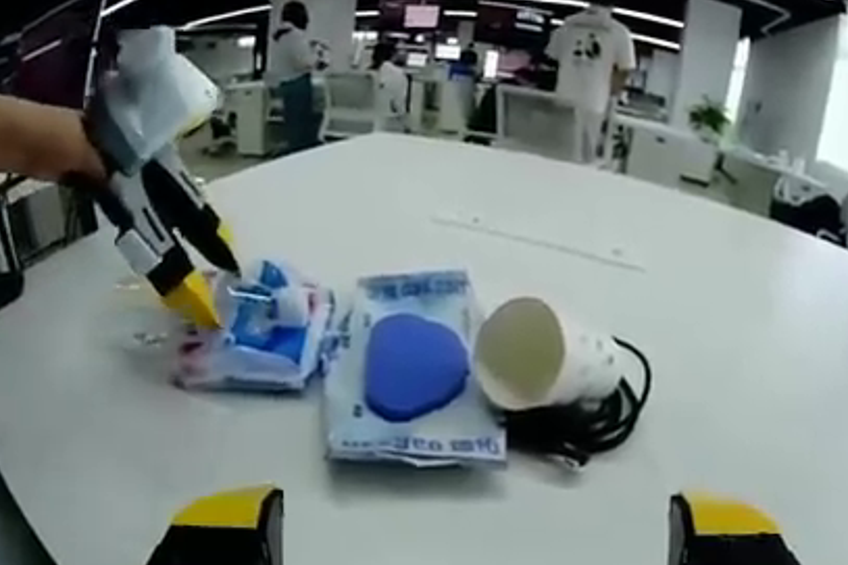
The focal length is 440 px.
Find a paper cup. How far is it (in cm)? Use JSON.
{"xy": [536, 359], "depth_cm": 25.2}
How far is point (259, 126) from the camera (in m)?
3.699
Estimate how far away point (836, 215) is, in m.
1.793
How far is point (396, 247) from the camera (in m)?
0.513
